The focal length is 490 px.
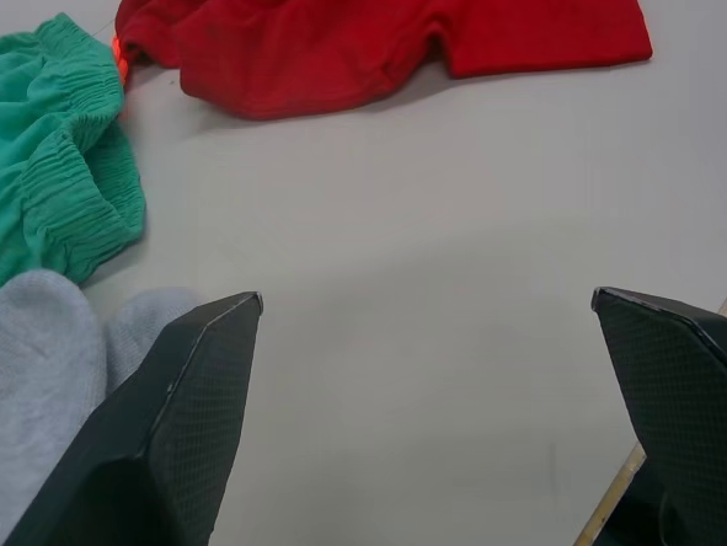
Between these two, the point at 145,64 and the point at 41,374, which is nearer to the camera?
the point at 41,374

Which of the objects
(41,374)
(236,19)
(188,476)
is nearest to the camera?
(188,476)

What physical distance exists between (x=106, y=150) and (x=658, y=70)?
0.237m

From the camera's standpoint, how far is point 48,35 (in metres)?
0.256

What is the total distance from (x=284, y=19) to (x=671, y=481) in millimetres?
233

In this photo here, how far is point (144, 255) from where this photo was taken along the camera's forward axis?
0.196 metres

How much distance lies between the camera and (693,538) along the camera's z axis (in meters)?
0.067

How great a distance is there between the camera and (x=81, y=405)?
12.8 centimetres

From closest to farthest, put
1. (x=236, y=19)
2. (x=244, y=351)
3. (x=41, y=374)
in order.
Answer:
(x=244, y=351) < (x=41, y=374) < (x=236, y=19)

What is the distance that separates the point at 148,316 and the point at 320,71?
0.136 meters

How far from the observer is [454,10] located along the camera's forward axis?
0.206 metres

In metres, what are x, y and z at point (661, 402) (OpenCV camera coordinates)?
(0.047, 0.021, 0.076)

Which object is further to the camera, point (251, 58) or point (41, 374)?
point (251, 58)

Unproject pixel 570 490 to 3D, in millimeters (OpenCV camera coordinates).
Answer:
(48, 50, 111)

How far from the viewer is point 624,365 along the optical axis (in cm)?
8.7

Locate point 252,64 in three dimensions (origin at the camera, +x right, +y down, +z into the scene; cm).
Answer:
(-5.3, -9.9, 22.9)

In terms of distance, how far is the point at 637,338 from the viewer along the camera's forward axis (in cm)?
8.3

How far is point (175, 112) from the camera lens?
250 mm

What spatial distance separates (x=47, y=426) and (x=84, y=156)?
142 mm

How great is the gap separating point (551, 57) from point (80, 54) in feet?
0.750

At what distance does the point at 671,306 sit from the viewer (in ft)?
0.255

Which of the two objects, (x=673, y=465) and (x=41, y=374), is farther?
(x=41, y=374)

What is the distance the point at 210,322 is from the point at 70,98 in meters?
0.212
